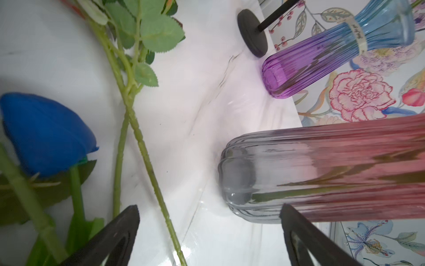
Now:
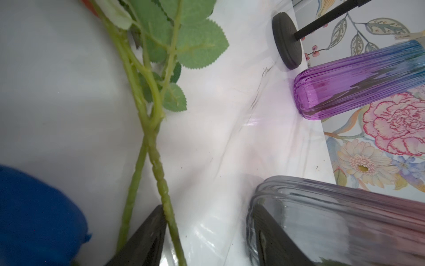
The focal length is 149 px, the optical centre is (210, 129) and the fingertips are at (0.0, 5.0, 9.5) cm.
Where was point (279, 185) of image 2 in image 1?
[245, 138]
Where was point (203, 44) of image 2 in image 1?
[163, 33]
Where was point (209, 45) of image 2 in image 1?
[168, 33]
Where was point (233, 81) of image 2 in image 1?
[201, 66]
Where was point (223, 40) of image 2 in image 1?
[178, 29]
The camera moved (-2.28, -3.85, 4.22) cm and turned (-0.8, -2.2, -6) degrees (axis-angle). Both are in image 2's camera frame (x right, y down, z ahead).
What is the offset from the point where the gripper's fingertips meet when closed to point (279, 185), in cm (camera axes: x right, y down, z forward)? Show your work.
In image 1: (245, 138)
Lens distortion: small
With the camera's turn undone = (245, 138) rotated by (0.8, 2.2, 6) degrees = (250, 140)
Parallax in y = 140 - 185 = -45 px
Pixels from centre = 140 - 129 = 11 px
Depth = (focal length * move down - pixels from centre * move ahead) / parallax = (149 * (-3.85) - 11 * 4.22) / (-45) = (-573.65 - 46.42) / (-45) = -620.07 / (-45) = 13.8 cm
Right of the camera ~ 6.4 cm
Down from the camera ~ 4.8 cm
From the fingertips = (right, down, depth) - fingertips = (6.4, 4.8, 13.8) - (0.0, 5.0, 9.5) = (6.4, -0.2, 4.3) cm
Between the fingers? no
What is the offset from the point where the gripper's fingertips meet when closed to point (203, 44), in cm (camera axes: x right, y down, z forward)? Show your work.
In image 1: (163, 33)
Lens distortion: small
With the camera's turn undone = (163, 33) rotated by (0.8, 2.2, 6) degrees = (179, 27)
Parallax in x = 179 - 203 = -24 px
Pixels from centre = 179 - 210 = -31 px
Depth = (focal length * move right - pixels from centre * move ahead) / parallax = (149 * (-2.28) - (-31) * 4.22) / (-24) = (-339.72 - (-130.82)) / (-24) = -208.9 / (-24) = 8.7 cm
Right of the camera ~ -0.4 cm
Down from the camera ~ -4.6 cm
From the fingertips = (right, down, depth) - fingertips = (-0.4, -4.6, 8.7) - (0.0, 5.0, 9.5) = (-0.4, -9.6, -0.8) cm
Between the fingers? no
